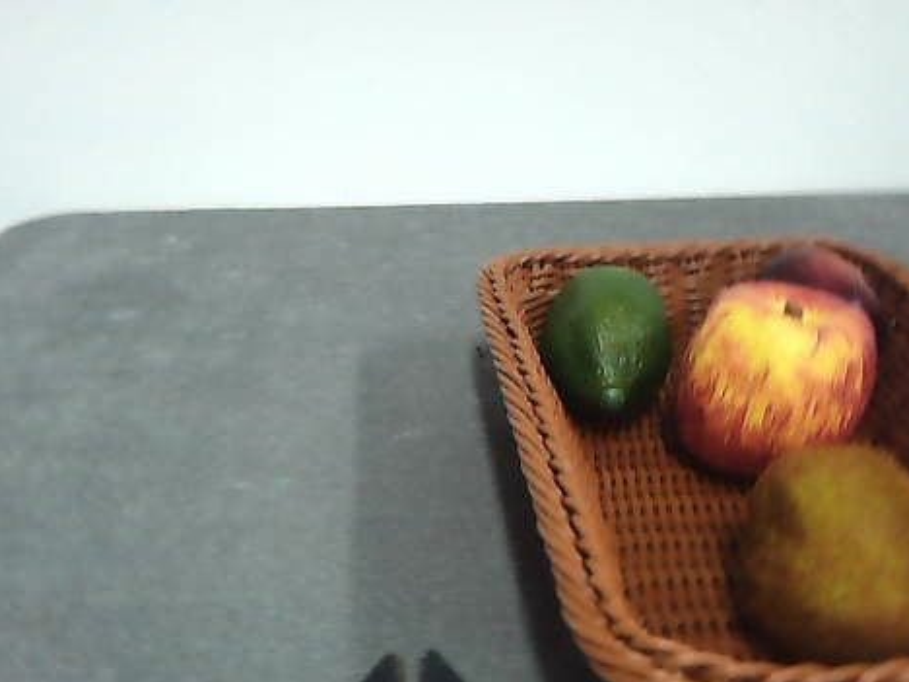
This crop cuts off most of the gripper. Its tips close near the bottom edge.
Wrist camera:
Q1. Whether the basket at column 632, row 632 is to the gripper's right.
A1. yes

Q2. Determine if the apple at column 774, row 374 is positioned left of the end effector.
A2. no

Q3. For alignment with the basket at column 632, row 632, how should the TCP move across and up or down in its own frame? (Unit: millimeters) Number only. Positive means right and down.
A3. (50, 38)

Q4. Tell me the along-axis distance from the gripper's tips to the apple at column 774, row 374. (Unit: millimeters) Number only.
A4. 200

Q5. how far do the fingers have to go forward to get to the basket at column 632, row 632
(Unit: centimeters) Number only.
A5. 7.5

